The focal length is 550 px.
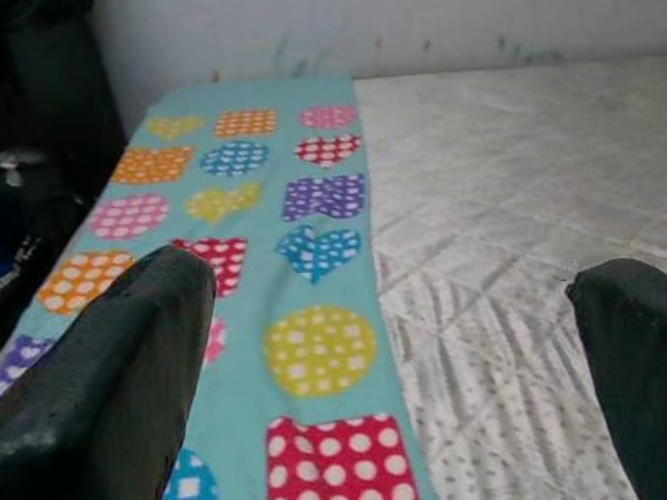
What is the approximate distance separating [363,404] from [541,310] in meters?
0.253

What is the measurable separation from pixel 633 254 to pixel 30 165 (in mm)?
1120

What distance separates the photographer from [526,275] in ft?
2.290

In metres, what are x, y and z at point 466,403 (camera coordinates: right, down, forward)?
(0.134, 0.154, 0.546)

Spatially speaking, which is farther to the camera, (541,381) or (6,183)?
(6,183)

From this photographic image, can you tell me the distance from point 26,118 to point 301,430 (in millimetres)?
888

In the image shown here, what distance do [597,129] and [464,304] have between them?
1.945ft

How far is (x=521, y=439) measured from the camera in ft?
1.658

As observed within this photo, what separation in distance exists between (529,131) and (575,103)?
18.5cm

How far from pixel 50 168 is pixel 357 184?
26.17 inches

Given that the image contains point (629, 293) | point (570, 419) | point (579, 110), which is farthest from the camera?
point (579, 110)

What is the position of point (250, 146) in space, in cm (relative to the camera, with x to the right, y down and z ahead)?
(-16.0, -20.2, 107.4)

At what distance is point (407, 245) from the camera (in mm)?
778

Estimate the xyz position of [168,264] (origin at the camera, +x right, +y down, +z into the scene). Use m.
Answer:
(-0.027, 0.002, 0.089)

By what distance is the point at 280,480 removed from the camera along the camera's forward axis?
19.01 inches

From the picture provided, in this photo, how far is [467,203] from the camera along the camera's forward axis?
85.6 centimetres

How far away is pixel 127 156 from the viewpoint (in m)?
1.070

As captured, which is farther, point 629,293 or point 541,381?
point 541,381

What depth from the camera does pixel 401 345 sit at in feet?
2.030

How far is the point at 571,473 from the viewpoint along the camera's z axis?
0.473m

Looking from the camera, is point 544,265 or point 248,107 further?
point 248,107

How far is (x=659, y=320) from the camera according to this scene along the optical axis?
0.075 meters

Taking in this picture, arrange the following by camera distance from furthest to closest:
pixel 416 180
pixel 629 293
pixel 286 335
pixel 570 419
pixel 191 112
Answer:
1. pixel 191 112
2. pixel 416 180
3. pixel 286 335
4. pixel 570 419
5. pixel 629 293
